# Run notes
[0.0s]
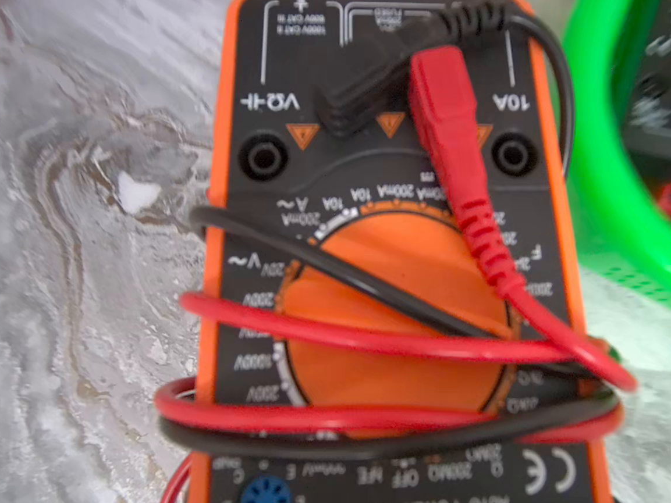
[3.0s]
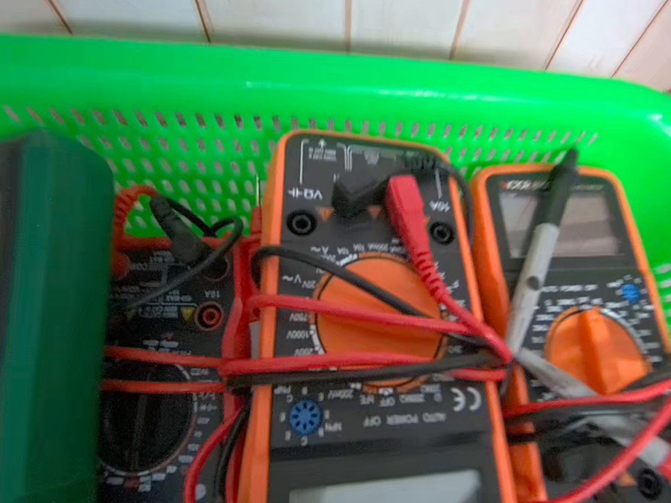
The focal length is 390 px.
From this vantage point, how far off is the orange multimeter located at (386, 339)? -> It's about 123 mm away.
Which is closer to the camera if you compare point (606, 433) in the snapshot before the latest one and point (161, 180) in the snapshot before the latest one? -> It looks like point (606, 433) in the snapshot before the latest one is nearer.
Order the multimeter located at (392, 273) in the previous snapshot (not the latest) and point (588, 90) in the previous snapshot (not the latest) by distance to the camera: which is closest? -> The multimeter located at (392, 273) in the previous snapshot (not the latest) is closest.
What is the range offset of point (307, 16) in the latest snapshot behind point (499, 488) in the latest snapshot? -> by 125 mm
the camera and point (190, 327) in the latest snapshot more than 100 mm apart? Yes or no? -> yes
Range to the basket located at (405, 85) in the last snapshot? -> 161 mm, roughly.
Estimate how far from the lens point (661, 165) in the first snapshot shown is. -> Somewhere near 126 mm.
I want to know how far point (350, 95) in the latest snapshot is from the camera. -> That's 162 mm.
